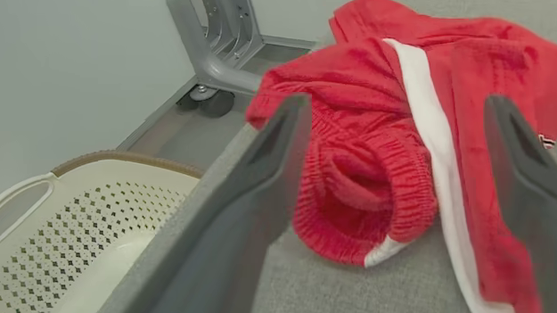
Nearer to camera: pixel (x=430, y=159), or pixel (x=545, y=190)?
Pixel (x=545, y=190).
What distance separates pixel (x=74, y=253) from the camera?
677 millimetres.
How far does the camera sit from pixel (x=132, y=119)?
761 millimetres.
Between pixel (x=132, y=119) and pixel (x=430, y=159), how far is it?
644 millimetres.
